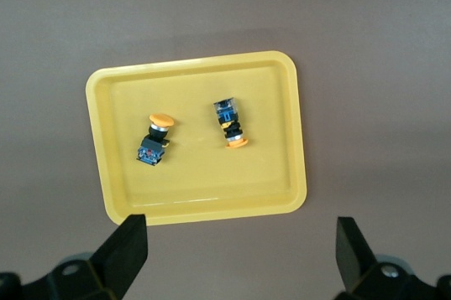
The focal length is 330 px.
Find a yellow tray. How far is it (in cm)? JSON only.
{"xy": [203, 180], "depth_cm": 55.7}
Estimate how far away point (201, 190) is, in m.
0.56
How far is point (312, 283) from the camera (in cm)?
57.8
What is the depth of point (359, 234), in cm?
12.8
